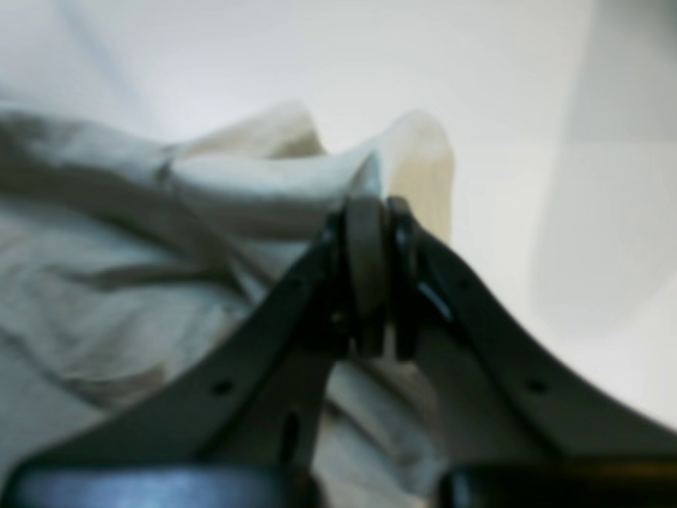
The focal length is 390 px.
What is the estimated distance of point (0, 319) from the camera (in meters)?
0.268

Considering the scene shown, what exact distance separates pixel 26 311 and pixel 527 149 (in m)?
0.366

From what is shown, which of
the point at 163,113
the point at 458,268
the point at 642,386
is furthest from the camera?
the point at 163,113

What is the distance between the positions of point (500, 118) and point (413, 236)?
0.817ft

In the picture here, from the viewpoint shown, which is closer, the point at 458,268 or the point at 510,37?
the point at 458,268

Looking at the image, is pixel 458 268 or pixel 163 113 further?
pixel 163 113

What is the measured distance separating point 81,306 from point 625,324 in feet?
1.145

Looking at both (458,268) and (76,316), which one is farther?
(76,316)

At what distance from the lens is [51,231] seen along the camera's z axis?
0.867ft

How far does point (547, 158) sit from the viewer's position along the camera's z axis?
0.931 feet

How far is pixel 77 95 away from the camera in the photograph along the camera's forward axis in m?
0.320

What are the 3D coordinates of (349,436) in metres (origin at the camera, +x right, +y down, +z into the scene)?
(0.007, 0.101, 0.215)

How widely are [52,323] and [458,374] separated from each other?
27.5 centimetres

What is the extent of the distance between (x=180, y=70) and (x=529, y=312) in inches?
12.71

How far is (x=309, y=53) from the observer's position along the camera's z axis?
32.2cm

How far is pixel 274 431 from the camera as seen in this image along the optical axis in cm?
6.6

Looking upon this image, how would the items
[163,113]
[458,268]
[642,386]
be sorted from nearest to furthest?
[458,268], [642,386], [163,113]

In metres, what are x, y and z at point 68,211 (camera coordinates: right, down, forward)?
(-0.168, -0.027, 0.262)

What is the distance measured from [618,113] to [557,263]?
14.9cm

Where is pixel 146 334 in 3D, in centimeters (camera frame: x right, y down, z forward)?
(-11.2, 4.8, 24.2)

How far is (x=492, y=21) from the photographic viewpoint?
1.071 feet

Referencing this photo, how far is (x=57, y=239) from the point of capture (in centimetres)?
26.2

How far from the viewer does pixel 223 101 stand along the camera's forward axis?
1.026ft
